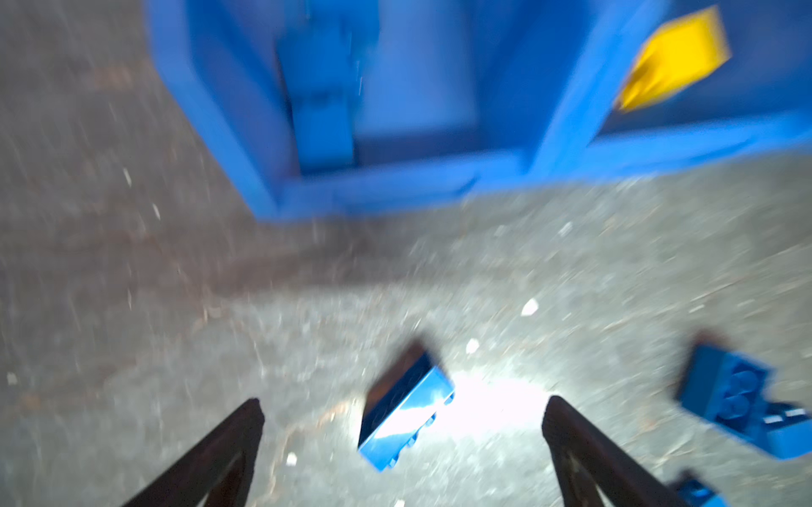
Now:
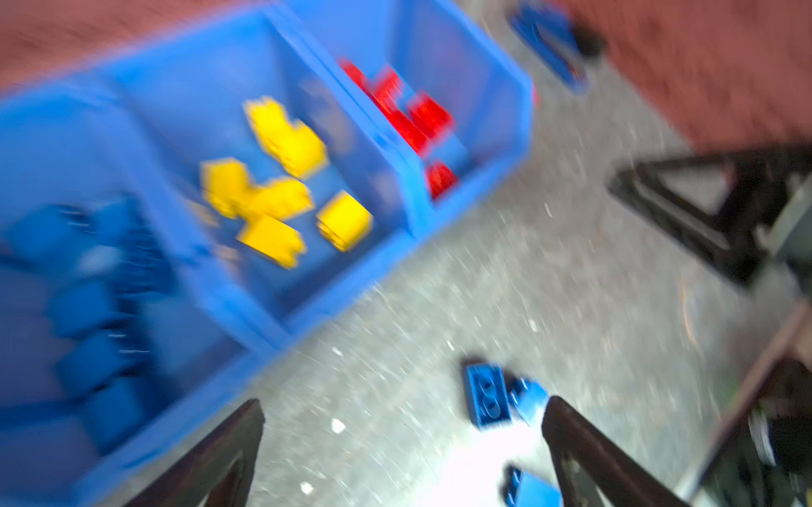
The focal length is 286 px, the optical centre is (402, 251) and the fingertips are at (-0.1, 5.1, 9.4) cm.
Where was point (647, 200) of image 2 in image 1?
out of view
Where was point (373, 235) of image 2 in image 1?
[670, 110]
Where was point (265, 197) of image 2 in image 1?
out of view
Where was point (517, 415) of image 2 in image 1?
[759, 440]
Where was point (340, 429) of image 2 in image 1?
[530, 312]
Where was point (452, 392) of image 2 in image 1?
[669, 357]
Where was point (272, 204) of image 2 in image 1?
out of view
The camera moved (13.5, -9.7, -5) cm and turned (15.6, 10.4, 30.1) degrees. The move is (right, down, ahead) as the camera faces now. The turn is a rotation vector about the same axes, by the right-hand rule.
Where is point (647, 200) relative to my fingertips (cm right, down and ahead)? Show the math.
In image 1: out of view, so can't triangulate
Estimated depth ≈ 16.0 cm
Right of the camera ≈ 13.7 cm
Down from the camera ≈ -2.6 cm
Offset = (right, down, depth) - fingertips = (13.7, -2.6, 16.0) - (-0.1, 5.1, 9.4) = (13.8, -7.7, 6.6) cm
Between the fingers? no
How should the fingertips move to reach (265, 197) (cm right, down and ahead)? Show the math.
In image 1: out of view, so can't triangulate
Estimated depth ≈ 27.9 cm
Right of the camera ≈ -13.4 cm
Down from the camera ≈ -5.0 cm
Offset = (right, down, depth) - fingertips = (-13.4, -5.0, 27.9) - (-0.1, 5.1, 9.4) = (-13.3, -10.1, 18.5) cm
Between the fingers? no
